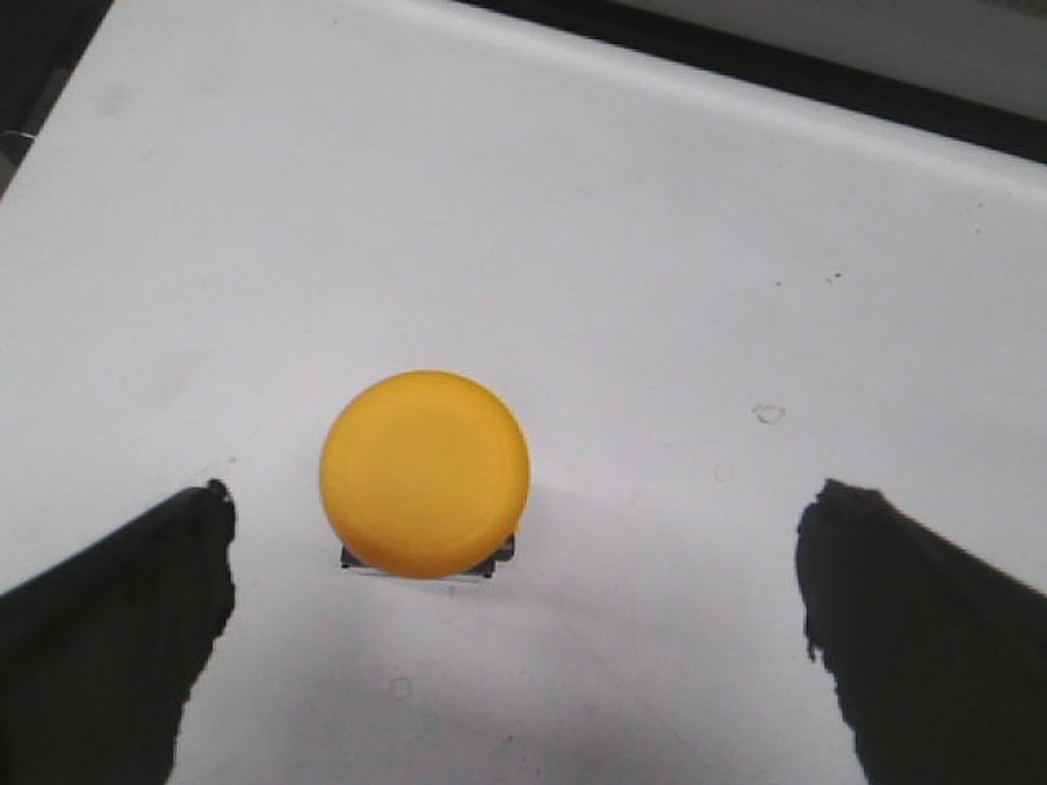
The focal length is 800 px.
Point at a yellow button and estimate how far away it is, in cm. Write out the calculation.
Location: (422, 465)
Edge pixels: (321, 475), (529, 475)
Size in the image = 529 - 321 = 208 px
Real size ≈ 3.8 cm
Depth = focal length · real size / size in the image = 800 · 3.8 / 208 = 14.6 cm
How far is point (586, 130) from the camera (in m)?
0.27
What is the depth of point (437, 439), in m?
0.15
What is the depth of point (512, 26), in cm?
27.9
